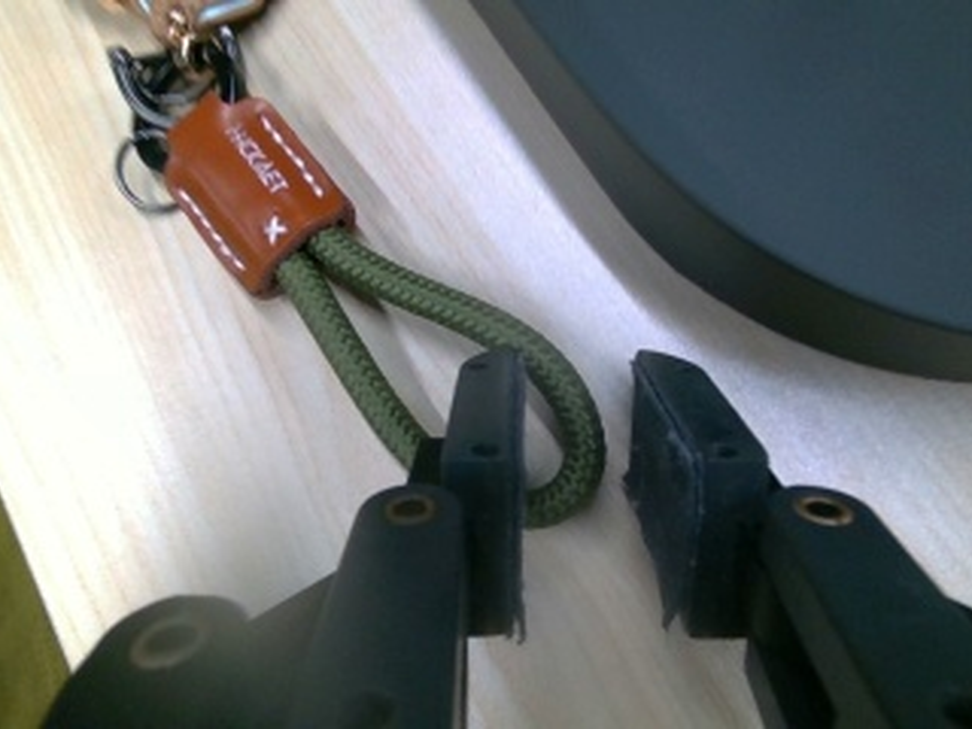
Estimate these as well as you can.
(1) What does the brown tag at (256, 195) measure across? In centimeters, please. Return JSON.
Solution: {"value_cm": 2.6}
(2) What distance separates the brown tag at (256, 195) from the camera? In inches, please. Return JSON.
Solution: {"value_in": 4.7}
